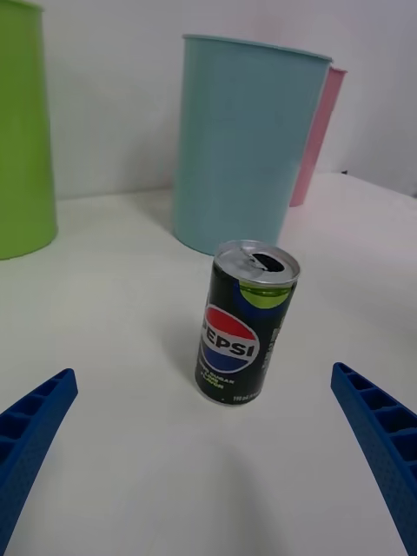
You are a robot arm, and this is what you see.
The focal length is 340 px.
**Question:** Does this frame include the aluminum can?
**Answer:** yes

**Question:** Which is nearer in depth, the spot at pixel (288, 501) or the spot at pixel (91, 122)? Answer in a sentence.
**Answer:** It looks like the spot at pixel (288, 501) is nearer.

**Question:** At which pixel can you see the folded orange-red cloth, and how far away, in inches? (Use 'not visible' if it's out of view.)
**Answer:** not visible

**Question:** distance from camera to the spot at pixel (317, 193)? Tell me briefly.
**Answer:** Depth: 28.8 inches.

